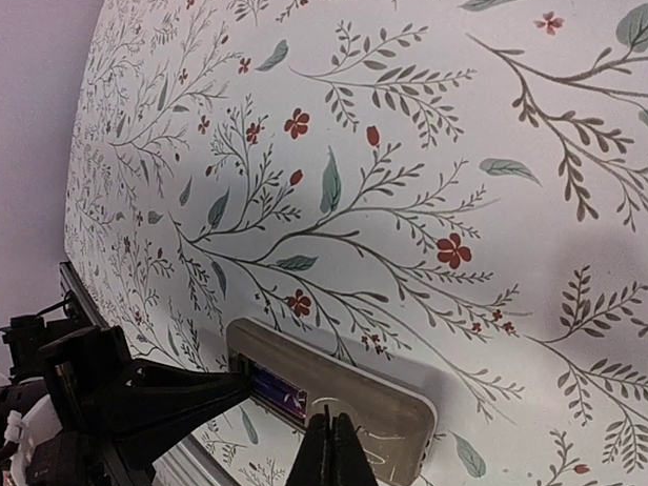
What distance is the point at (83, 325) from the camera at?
0.469 m

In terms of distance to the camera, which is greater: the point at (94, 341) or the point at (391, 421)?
the point at (94, 341)

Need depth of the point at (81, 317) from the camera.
0.476 m

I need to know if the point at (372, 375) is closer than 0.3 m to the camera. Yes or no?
yes

